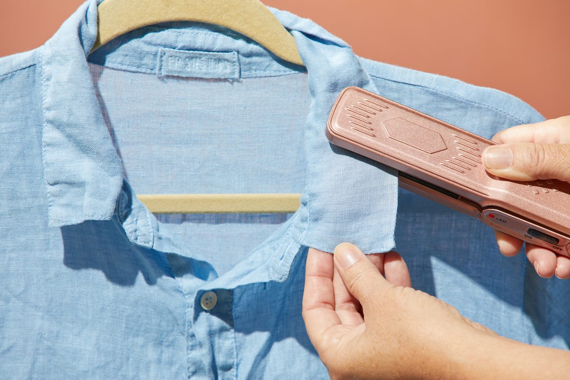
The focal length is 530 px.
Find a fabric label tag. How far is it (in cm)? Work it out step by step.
Location: (197, 63)
Endpoints: (157, 62), (239, 66)
Apparent size = sqrt((239 - 157)^2 + (66 - 62)^2) = 82 px
True size ≈ 6.0 cm
Distance = focal length * true size / apparent size = 530 * 6.0 / 82 = 38.8 cm
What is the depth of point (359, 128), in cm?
35.1
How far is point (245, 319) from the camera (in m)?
0.408
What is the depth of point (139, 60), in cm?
38.4
